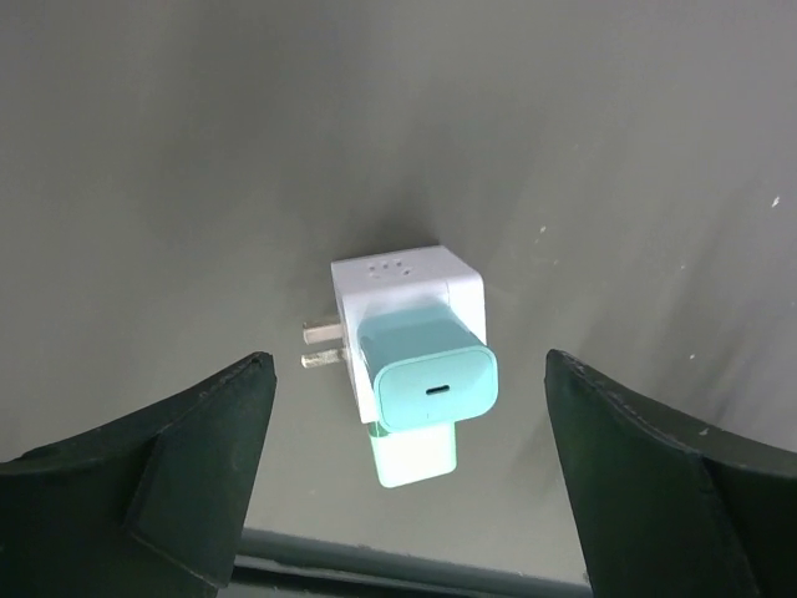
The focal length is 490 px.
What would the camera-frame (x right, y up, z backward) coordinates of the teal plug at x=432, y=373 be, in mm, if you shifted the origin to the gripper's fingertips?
(8, -5, -10)
